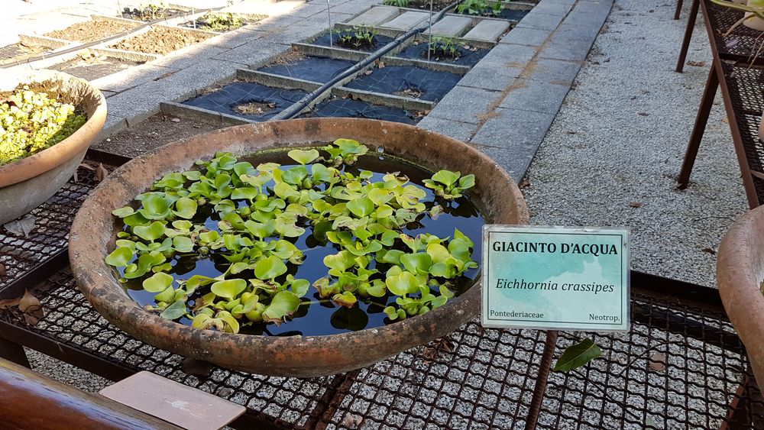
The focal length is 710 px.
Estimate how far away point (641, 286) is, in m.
0.981
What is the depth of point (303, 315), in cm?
88.9
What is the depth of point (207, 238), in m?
0.994
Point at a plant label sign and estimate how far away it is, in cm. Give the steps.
Location: (556, 278)
Opposite edges: (483, 273), (628, 282)
Apparent span = √((628 - 483)² + (282 - 273)²) = 145 px
Real span ≈ 14.5 cm
Distance = focal length × real span / apparent span = 710 × 14.5 / 145 = 71.0 cm
